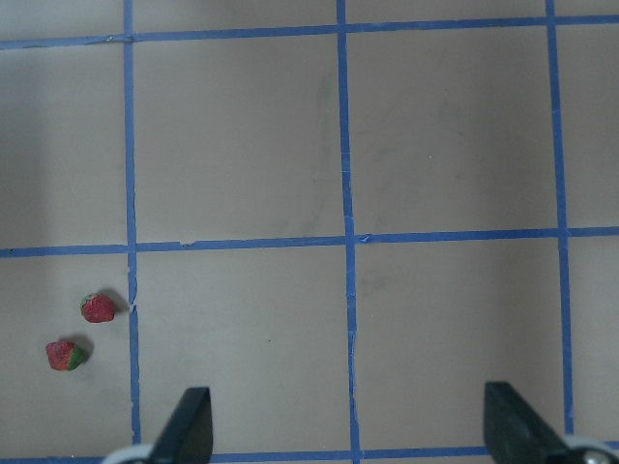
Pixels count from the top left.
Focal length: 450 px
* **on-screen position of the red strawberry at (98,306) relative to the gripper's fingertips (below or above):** above
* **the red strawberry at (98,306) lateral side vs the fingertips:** left
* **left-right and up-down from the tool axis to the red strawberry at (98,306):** 23.9 cm left; 5.2 cm down
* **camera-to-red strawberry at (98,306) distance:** 47.2 cm
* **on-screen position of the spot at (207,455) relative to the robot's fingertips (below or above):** below
